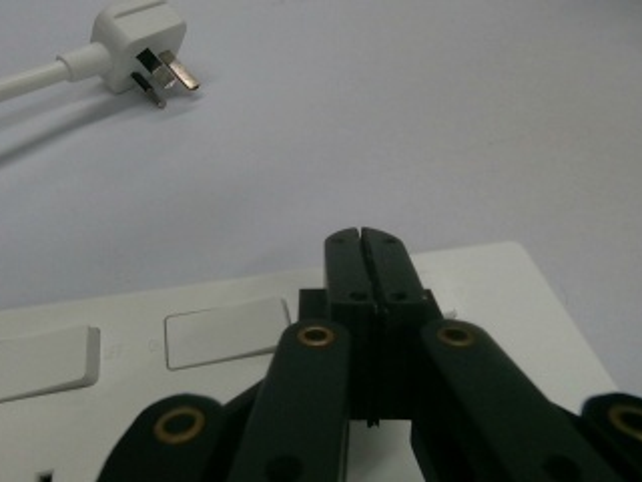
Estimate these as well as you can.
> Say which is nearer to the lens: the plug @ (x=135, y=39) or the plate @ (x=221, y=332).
the plate
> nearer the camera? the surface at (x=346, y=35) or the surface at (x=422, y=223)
the surface at (x=422, y=223)
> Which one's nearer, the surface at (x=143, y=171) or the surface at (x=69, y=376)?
the surface at (x=69, y=376)
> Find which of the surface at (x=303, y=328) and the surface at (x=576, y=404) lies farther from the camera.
the surface at (x=576, y=404)
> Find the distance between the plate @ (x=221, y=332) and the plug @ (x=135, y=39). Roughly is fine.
5 inches
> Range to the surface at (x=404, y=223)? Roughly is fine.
7 inches
